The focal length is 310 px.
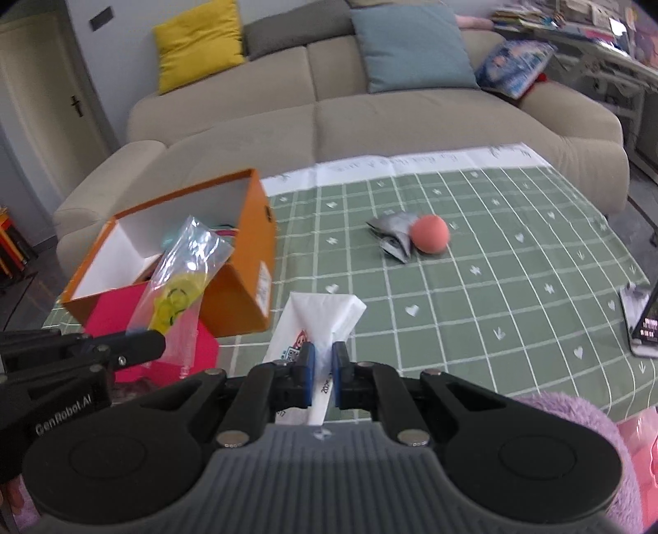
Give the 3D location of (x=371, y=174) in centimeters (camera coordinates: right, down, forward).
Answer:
(8.9, -19.4, 55.8)

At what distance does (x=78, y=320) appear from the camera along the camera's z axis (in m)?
0.329

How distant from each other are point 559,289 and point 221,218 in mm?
499

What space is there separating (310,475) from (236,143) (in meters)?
0.946

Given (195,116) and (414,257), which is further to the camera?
(195,116)

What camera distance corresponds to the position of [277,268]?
426 millimetres

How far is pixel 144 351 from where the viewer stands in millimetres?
184

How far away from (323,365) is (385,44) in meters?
1.185

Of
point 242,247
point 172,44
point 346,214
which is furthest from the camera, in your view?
point 172,44

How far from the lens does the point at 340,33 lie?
967mm

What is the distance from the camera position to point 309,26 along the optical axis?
95.0 cm

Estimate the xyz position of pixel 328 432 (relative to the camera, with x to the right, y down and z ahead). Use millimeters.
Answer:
(1, 34, 62)

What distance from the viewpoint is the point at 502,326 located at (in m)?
0.291

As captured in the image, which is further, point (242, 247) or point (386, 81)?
point (386, 81)

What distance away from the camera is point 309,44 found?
100.1 centimetres

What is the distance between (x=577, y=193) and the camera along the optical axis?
1.352 feet

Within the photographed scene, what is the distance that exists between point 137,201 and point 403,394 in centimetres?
92.8
